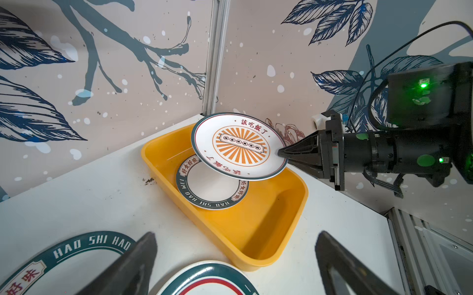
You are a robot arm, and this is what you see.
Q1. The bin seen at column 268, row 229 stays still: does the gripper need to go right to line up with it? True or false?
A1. True.

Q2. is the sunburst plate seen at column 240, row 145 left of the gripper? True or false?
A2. False.

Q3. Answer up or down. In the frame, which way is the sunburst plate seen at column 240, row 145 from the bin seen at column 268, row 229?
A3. Up.

